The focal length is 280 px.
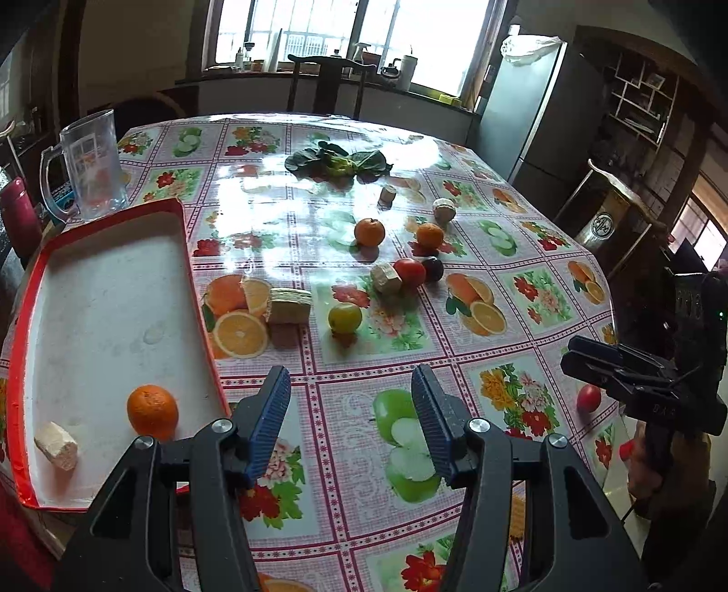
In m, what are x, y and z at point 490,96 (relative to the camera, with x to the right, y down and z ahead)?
(0.927, -1.336, 1.324)

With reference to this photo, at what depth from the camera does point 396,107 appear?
138.8 centimetres

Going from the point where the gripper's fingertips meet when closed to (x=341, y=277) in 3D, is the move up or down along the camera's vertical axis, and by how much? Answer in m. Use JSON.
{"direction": "up", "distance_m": 0.056}

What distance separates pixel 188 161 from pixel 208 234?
0.207 metres

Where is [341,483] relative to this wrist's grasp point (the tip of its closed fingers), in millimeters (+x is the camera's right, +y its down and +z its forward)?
(-5, 83, 21)

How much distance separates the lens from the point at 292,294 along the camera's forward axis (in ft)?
0.714

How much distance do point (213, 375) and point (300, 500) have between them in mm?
99

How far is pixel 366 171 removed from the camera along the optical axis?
0.435m

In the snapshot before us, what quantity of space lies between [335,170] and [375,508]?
425 mm

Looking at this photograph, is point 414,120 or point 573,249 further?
point 414,120

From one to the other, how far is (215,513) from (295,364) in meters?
0.162

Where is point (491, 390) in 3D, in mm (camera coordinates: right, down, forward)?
(127, 83, 220)

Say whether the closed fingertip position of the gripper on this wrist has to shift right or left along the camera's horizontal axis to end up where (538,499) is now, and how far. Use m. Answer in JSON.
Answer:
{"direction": "right", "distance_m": 0.052}

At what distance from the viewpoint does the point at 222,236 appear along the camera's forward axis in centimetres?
28.4

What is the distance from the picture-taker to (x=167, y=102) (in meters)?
1.041

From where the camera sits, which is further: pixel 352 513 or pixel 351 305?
pixel 351 305

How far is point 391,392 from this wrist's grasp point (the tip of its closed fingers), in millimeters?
88

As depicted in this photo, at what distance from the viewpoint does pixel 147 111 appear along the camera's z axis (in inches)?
39.97

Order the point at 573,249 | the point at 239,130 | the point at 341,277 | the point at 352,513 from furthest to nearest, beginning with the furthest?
the point at 239,130
the point at 573,249
the point at 341,277
the point at 352,513

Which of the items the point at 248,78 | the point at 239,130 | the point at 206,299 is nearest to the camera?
the point at 206,299

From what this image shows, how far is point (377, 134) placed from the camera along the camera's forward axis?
0.534 metres

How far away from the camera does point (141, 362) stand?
171mm

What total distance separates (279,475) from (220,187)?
14.43 inches

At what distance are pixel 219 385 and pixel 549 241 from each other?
51.3cm

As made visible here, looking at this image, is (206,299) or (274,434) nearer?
(274,434)

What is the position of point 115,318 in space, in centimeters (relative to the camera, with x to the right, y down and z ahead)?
(-21.0, 1.7, 18.6)

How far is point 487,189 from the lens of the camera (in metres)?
0.507
